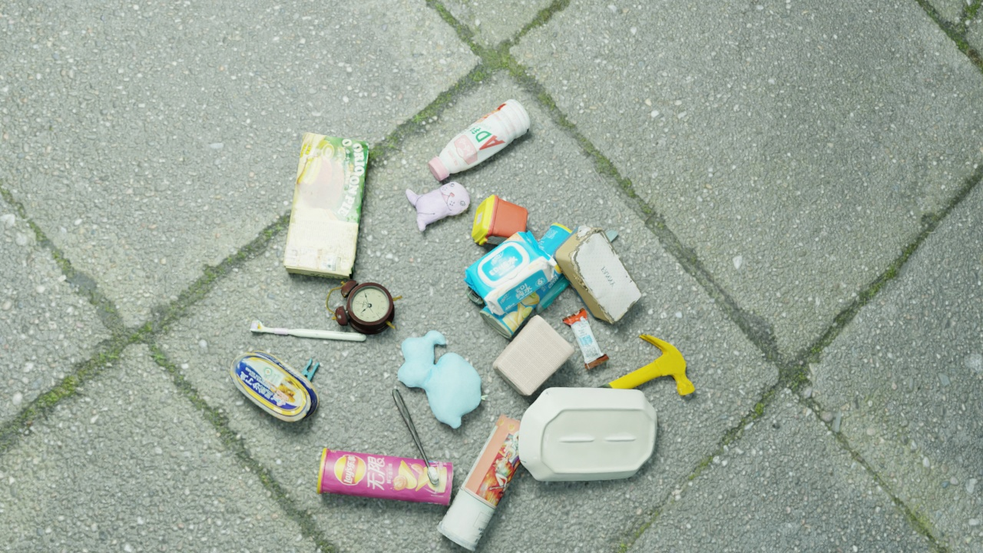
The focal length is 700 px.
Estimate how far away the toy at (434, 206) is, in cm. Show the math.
Edge pixels: (416, 213), (469, 193)
Actual span across the line of sight ≈ 9.9 cm
Apparent span = √((469 − 416)² + (213 − 193)²) = 57 px
Distance from the camera = focal length × actual span ÷ apparent span = 700 × 9.9 ÷ 57 = 121.6 cm
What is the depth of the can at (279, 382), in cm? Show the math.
Edge pixels: (235, 359), (312, 412)
Actual span across the line of sight ≈ 15.1 cm
Apparent span = √((312 − 235)² + (412 − 359)²) = 93 px
Distance from the camera = focal length × actual span ÷ apparent span = 700 × 15.1 ÷ 93 = 113.7 cm
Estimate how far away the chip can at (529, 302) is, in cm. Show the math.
Edge pixels: (571, 229), (490, 326)
Actual span across the line of sight ≈ 22.1 cm
Apparent span = √((571 − 490)² + (326 − 229)²) = 126 px
Distance from the camera = focal length × actual span ÷ apparent span = 700 × 22.1 ÷ 126 = 122.8 cm
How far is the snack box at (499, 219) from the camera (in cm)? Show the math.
Edge pixels: (473, 219), (527, 219)
Actual span across the line of sight ≈ 9.4 cm
Apparent span = 527 − 473 = 54 px
Distance from the camera = focal length × actual span ÷ apparent span = 700 × 9.4 ÷ 54 = 121.9 cm
